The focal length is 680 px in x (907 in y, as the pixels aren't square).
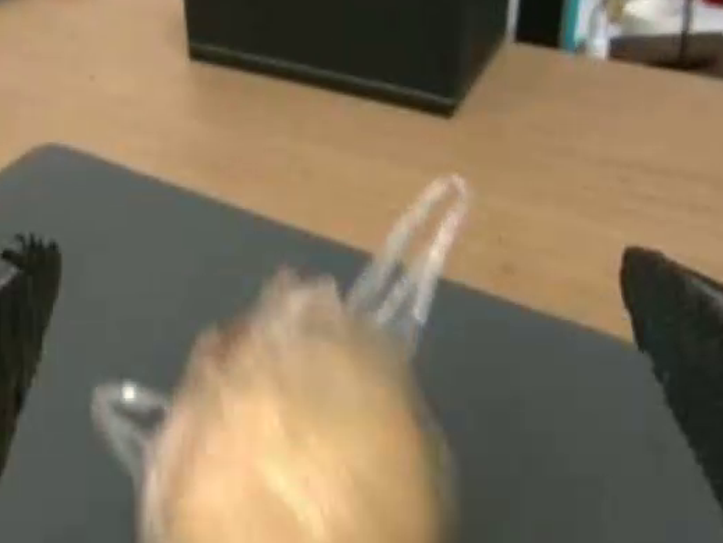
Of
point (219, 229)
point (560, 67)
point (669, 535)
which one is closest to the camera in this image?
point (669, 535)

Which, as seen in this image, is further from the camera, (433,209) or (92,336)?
(433,209)

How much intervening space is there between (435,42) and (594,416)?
0.701 feet

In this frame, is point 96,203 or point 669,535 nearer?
point 669,535

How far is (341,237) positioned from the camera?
0.326 m

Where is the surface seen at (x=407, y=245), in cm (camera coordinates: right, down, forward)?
(2.1, -0.9, 32.1)

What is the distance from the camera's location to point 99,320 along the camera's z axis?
0.913 feet

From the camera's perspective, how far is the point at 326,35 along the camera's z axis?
1.421ft

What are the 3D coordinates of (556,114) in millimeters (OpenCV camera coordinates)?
(116, -71, 420)

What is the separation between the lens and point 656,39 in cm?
79.5

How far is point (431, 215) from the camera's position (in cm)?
34.0

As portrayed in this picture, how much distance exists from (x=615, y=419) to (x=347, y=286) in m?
0.113

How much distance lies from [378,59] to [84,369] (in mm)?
241

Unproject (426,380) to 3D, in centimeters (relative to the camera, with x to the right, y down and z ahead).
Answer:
(2.4, 3.1, 26.0)

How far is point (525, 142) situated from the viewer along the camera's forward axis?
39.7 centimetres

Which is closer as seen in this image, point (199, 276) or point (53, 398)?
point (53, 398)

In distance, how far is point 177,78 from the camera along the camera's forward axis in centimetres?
46.3

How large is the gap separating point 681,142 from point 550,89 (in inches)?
3.25

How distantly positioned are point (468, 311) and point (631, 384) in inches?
2.52

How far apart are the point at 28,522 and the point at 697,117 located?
393mm

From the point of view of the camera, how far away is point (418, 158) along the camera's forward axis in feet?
1.255

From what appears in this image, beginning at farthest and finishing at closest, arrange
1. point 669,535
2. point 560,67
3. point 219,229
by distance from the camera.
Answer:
point 560,67 → point 219,229 → point 669,535

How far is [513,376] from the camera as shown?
10.31 inches
